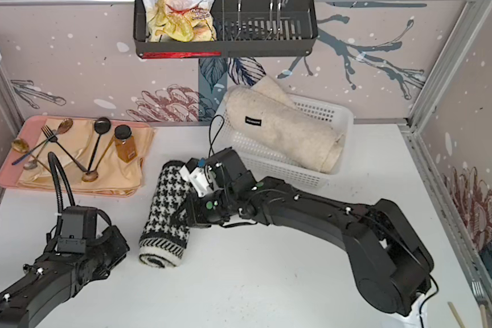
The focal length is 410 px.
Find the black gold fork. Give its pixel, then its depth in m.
(48, 133), 1.202 m
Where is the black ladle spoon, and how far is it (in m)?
(102, 126), 1.216 m
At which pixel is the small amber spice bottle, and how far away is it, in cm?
(126, 150), 109.9 cm
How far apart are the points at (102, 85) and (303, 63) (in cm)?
56.9
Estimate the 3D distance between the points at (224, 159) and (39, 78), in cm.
68.2
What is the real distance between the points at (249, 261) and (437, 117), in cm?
70.6
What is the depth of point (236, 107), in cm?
113.5
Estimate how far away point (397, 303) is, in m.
0.530
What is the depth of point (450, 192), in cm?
112.1
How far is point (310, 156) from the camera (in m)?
1.047
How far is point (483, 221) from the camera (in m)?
0.996
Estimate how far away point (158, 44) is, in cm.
89.1
